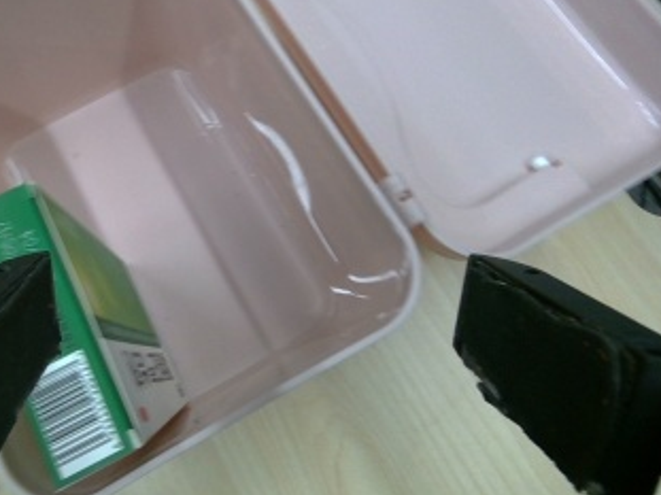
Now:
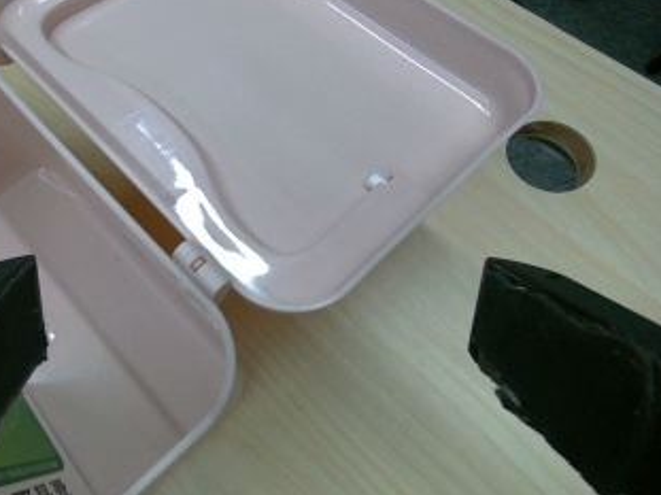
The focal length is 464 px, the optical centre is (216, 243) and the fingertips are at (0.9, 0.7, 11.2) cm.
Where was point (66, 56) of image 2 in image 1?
out of view
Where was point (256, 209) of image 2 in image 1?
[426, 159]
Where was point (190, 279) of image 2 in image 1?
[392, 207]
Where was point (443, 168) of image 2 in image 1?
[605, 168]
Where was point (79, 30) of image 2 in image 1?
out of view
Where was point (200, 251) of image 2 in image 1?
[406, 186]
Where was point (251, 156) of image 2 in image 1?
[429, 110]
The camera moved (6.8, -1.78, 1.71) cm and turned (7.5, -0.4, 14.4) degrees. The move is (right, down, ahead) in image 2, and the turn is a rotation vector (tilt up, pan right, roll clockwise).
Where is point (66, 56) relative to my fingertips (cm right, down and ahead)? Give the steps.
In image 1: out of view, so can't triangulate
Depth: about 21.5 cm
Right of the camera = (x - centre x) * depth / focal length = (66 - 216) * 21.5 / 464 = -7.0 cm
Down from the camera = (y - centre y) * depth / focal length = (56 - 243) * 21.5 / 464 = -8.7 cm
Offset = (right, down, depth) - fingertips = (-7.0, -8.7, 21.5) - (0.9, 0.7, 11.2) = (-7.9, -9.4, 10.3) cm
Is that point where the fingertips would close? no
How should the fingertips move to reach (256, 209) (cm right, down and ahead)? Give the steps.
In image 1: (426, 159)
Lens distortion: small
Without the rotation = (426, 159) rotated by (-7.5, 0.4, -14.4) degrees = (406, 171)
Disparity in x = 406 - 256 = 150 px
Pixels from centre = 406 - 216 = 190 px
Depth = (focal length * move right - pixels from centre * move ahead) / disparity = (464 * 6.8 - 190 * 1.71) / 150 = (3155.2 - 324.9) / 150 = 2830.3 / 150 = 18.9 cm
Right of the camera = (x - centre x) * depth / focal length = (256 - 216) * 18.9 / 464 = 1.6 cm
Down from the camera = (y - centre y) * depth / focal length = (209 - 243) * 18.9 / 464 = -1.4 cm
Offset = (right, down, depth) - fingertips = (1.6, -1.4, 18.9) - (0.9, 0.7, 11.2) = (0.7, -2.1, 7.7) cm
Is that point where the fingertips would close? no
